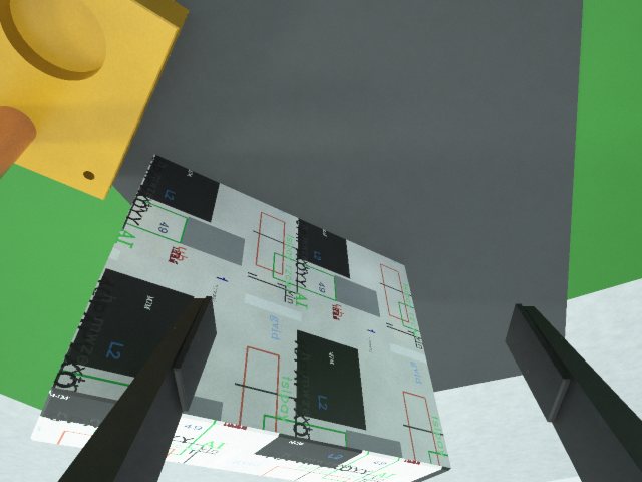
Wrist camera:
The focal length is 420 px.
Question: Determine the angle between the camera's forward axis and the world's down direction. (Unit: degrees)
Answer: 45

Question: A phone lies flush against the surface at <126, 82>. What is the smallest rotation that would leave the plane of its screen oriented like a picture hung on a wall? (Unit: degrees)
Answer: 90

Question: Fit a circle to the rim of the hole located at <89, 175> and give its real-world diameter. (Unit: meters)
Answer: 0.004

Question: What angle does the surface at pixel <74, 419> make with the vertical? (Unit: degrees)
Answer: 90

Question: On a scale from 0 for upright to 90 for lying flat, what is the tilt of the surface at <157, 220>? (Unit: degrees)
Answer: 0

